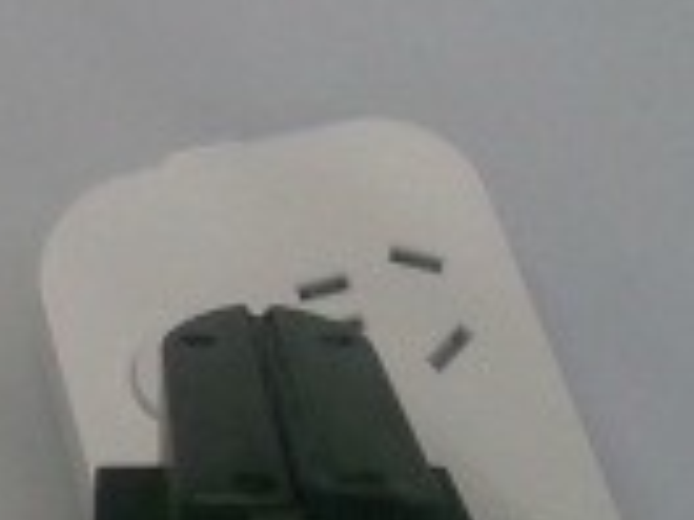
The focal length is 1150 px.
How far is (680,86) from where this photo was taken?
9.01 inches

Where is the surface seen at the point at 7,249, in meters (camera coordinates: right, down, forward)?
(-0.057, -0.002, 0.188)

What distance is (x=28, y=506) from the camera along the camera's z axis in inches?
6.78

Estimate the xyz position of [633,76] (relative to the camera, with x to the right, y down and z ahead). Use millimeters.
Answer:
(51, -34, 227)

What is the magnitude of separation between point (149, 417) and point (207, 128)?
7.0 cm

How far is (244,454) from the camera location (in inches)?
3.02

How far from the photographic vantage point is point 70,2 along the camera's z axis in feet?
0.681

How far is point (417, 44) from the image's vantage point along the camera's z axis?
0.220 m

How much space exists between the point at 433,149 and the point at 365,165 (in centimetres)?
1.1

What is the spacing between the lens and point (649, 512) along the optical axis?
0.643 ft

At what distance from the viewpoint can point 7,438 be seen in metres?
0.176

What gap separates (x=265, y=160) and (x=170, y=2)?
59 mm

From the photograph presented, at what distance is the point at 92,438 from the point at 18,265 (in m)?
0.050

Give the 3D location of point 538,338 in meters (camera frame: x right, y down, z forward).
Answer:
(0.026, 0.011, 0.166)

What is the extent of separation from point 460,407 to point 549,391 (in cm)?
1.3

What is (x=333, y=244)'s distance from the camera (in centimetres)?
16.5

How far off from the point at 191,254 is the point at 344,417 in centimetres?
8.2

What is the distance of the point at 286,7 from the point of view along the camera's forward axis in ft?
0.712
